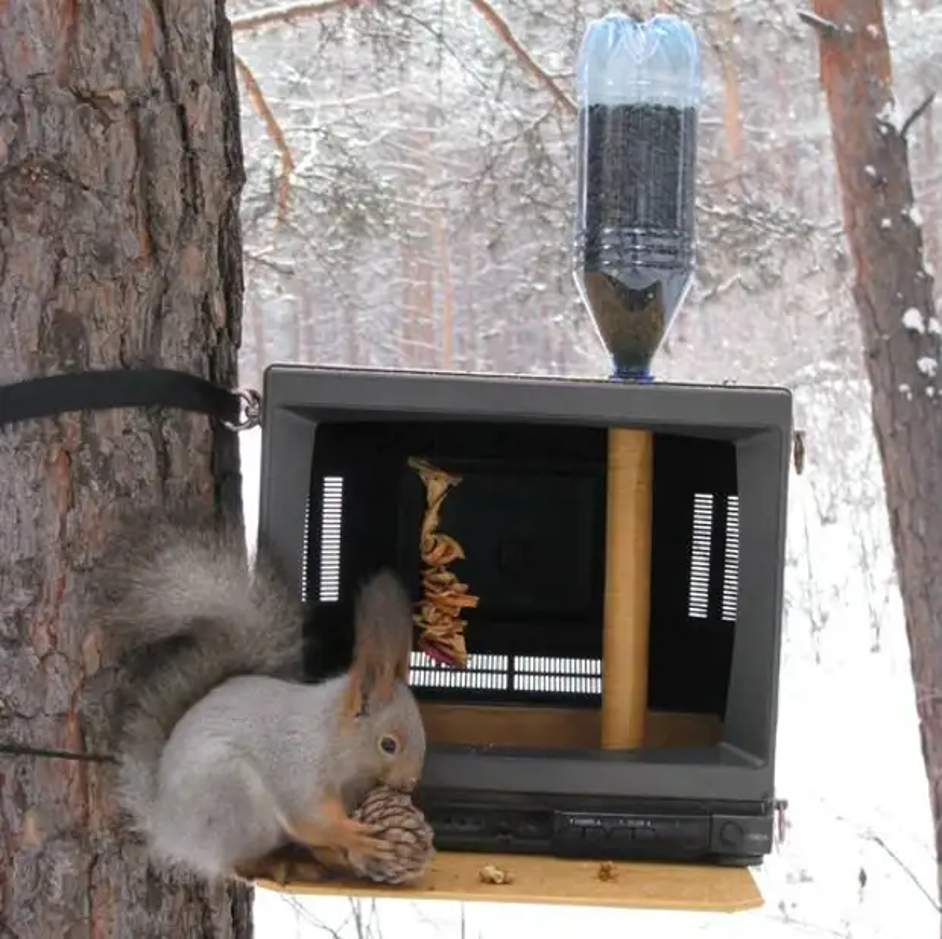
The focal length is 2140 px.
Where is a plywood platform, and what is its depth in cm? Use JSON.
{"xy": [562, 885], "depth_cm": 133.9}
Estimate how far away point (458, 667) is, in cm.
159.2
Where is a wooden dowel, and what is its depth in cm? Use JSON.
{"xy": [626, 588], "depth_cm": 150.8}
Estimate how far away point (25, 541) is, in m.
1.375
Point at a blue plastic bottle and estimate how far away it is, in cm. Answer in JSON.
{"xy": [635, 181], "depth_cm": 159.2}
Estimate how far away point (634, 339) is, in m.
1.615
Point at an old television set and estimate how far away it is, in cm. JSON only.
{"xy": [556, 593], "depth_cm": 161.2}
